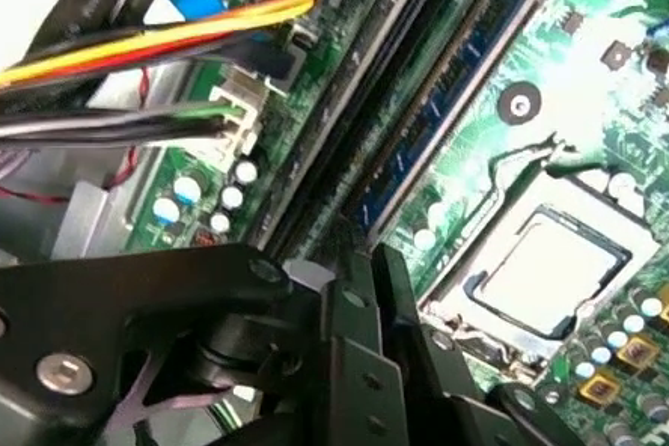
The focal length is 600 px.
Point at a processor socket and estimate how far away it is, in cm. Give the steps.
Position in the image: (561, 247)
Edge pixels: (496, 337), (599, 194)
Size in the image = √((599 - 496)² + (337 - 194)²) = 176 px
True size ≈ 5.4 cm
Depth = focal length × true size / size in the image = 600 × 5.4 / 176 = 18.4 cm
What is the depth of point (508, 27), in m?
0.146
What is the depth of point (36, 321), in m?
0.079
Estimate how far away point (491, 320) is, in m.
0.193
